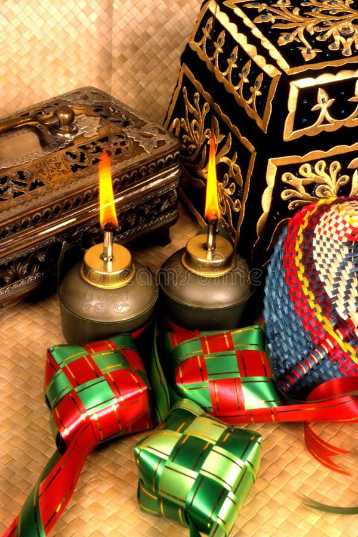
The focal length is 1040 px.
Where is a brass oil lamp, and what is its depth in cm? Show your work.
Position in the image: (206, 272)
Edges: (202, 329), (213, 134)
Size in pixels = √((213 - 202)² + (329 - 134)²) = 195 px
True size ≈ 15.9 cm
Distance from the camera = focal length · true size / size in pixels = 1040 · 15.9 / 195 = 84.8 cm
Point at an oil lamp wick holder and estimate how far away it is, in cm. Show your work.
Position in the image: (107, 264)
Edges: (107, 288), (109, 228)
Size in pixels = √((109 - 107)² + (288 - 228)²) = 60 px
True size ≈ 4.7 cm
Distance from the camera = focal length · true size / size in pixels = 1040 · 4.7 / 60 = 81.5 cm
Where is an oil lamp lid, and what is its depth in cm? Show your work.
Position in the image: (108, 298)
Edges: (59, 296), (157, 294)
Size in pixels = √((157 - 59)² + (296 - 294)²) = 98 px
True size ≈ 7.8 cm
Distance from the camera = focal length · true size / size in pixels = 1040 · 7.8 / 98 = 82.8 cm
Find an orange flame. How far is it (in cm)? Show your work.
Position in the image: (212, 186)
Edges: (212, 131), (212, 221)
Size in pixels = 221 - 131 = 90 px
True size ≈ 7.3 cm
Distance from the camera = focal length · true size / size in pixels = 1040 · 7.3 / 90 = 84.4 cm
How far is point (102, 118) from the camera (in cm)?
96.4
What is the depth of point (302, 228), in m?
0.853
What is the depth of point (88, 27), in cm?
110.4
